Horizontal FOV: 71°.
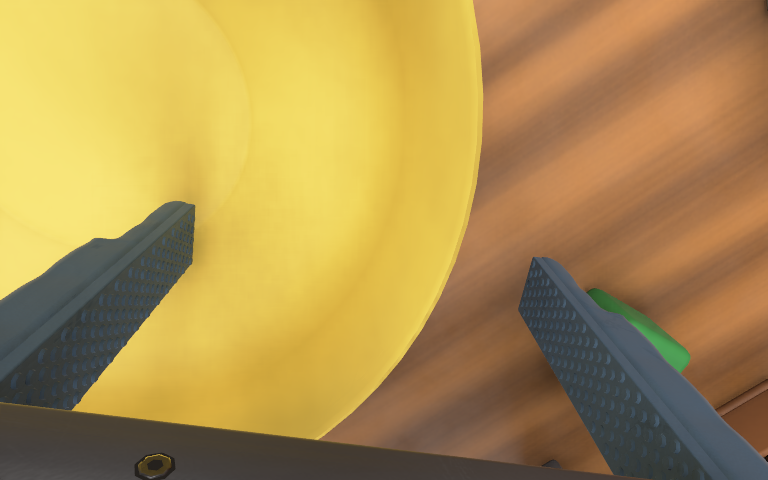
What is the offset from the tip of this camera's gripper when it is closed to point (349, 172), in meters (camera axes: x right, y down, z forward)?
(-0.006, -0.033, -0.001)

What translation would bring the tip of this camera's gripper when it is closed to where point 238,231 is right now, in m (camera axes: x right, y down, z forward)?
(-0.052, -0.011, 0.014)

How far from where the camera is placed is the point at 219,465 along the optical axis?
0.069 m

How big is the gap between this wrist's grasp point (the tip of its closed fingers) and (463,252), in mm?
61

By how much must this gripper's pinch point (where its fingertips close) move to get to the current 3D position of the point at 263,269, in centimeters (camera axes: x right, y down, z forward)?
(-4.2, 0.5, 1.3)

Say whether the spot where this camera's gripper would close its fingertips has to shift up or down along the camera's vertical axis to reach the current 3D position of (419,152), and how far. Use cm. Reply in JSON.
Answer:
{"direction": "up", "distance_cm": 3.7}

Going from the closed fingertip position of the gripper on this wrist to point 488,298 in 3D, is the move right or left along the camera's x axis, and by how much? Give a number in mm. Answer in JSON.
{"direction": "right", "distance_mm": 58}

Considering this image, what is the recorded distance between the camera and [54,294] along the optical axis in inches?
4.73

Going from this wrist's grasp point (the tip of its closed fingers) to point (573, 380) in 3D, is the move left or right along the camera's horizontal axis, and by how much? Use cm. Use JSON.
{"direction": "right", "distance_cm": 6.4}

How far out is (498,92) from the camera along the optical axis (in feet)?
0.742

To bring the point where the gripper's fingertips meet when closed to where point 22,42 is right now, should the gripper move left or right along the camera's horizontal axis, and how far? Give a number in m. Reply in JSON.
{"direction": "left", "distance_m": 0.123}

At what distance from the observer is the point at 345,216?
8.30 inches

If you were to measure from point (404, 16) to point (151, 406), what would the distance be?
17.4 cm

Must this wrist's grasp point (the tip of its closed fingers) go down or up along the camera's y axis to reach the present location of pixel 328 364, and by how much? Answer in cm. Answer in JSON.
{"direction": "down", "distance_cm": 3.8}

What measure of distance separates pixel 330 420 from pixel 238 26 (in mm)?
145

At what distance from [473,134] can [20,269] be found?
18.7 centimetres

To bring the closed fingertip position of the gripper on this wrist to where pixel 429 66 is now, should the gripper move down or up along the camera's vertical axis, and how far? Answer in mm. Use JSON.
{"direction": "up", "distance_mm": 61}

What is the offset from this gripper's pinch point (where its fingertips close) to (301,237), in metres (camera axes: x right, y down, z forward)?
(-0.026, -0.008, 0.009)

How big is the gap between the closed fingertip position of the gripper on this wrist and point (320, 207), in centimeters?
2.7

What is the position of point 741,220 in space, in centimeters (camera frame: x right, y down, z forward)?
(17.3, -0.9, 26.0)
